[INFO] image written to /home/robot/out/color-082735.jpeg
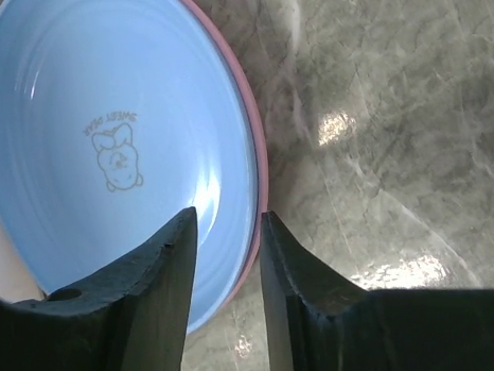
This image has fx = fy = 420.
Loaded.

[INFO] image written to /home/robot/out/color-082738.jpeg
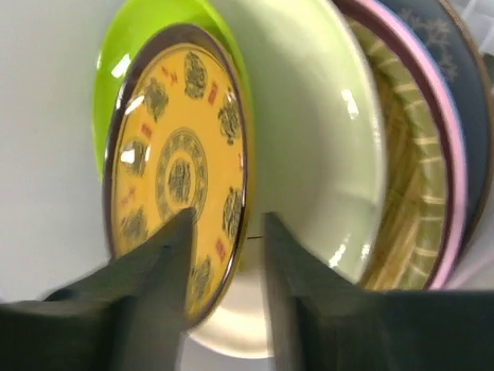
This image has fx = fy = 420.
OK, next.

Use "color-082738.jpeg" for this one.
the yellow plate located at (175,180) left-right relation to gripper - Left.
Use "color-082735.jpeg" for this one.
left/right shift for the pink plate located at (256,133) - 0.011 m right.
